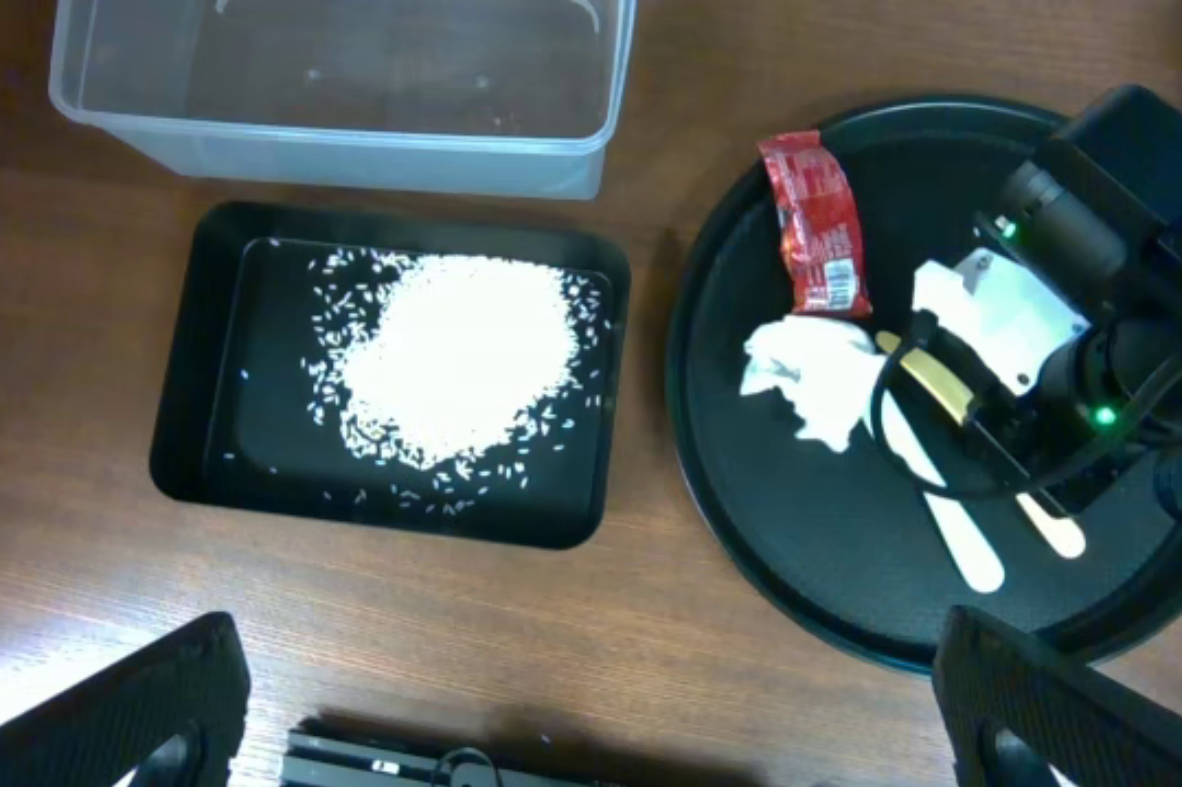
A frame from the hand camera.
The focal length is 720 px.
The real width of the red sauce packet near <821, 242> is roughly 4.5 cm.
